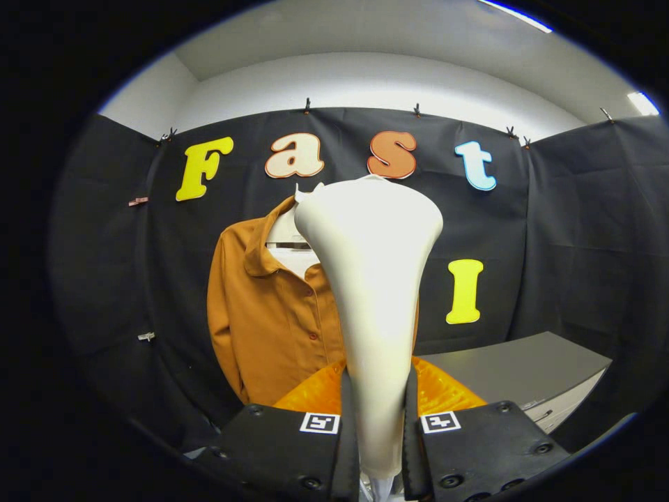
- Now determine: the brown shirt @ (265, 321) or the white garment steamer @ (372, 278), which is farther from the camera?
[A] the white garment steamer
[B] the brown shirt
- B
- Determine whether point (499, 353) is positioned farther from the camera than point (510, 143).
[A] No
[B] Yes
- A
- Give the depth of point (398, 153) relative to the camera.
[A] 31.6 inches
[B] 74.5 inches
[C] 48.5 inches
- A
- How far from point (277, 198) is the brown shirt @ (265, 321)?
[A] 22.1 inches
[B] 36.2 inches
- A
